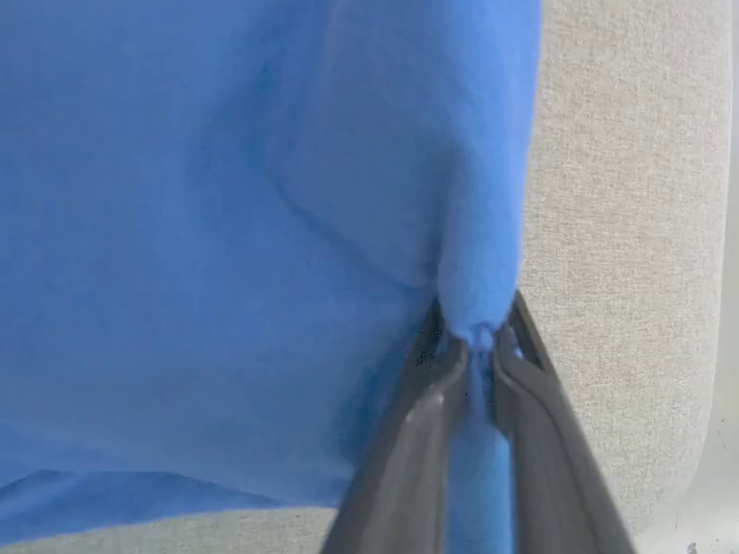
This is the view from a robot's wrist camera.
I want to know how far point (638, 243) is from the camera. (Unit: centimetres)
22.3
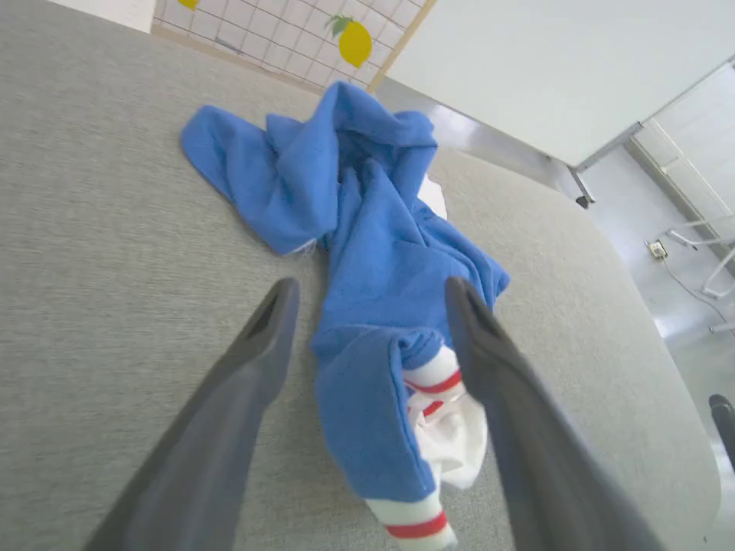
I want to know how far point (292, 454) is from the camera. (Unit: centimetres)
18.0
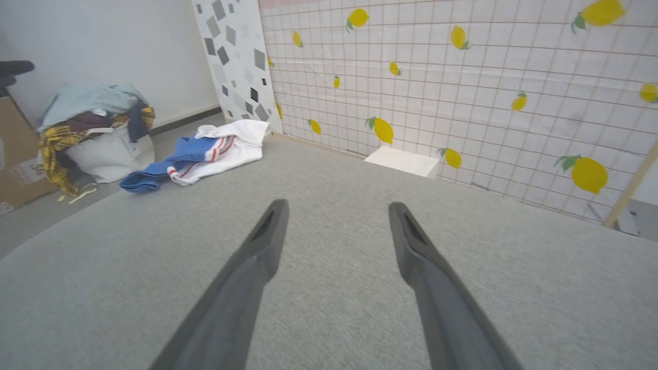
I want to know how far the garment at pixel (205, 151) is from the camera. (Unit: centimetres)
42.6
